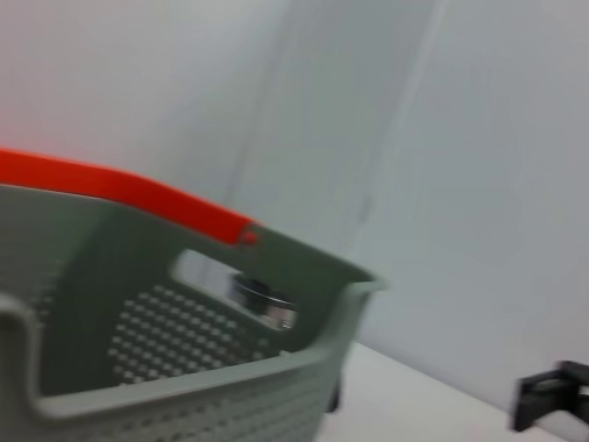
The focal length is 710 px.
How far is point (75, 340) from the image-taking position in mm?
544

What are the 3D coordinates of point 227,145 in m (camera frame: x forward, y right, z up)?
(0.689, -0.065, 0.074)

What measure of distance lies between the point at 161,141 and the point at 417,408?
443mm

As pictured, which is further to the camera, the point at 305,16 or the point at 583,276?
the point at 583,276

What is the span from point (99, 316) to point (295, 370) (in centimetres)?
25.3

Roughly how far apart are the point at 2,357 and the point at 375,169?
32.51 inches

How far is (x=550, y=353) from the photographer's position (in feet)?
2.983

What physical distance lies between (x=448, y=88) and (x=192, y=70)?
18.95 inches

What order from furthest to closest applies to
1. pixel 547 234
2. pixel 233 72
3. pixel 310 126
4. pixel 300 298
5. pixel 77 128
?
pixel 547 234, pixel 310 126, pixel 233 72, pixel 77 128, pixel 300 298

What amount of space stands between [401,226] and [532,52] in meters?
0.285

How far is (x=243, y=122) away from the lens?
697mm

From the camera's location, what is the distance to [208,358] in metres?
0.512

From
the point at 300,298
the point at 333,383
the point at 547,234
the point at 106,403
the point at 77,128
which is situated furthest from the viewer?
the point at 547,234

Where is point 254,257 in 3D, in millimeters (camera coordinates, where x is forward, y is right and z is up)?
(500, -28, -26)

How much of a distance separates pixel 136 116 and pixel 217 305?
175 mm

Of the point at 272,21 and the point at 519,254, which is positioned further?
the point at 519,254

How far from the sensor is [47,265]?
517 mm

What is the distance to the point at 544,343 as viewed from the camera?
2.997 feet

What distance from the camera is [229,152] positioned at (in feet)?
2.286

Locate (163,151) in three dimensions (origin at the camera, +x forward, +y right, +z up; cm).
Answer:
(61.6, -11.5, 6.1)

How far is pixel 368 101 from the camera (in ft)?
2.966

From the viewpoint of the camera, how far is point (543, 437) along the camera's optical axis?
2.857 ft

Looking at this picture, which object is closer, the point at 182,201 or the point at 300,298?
the point at 300,298
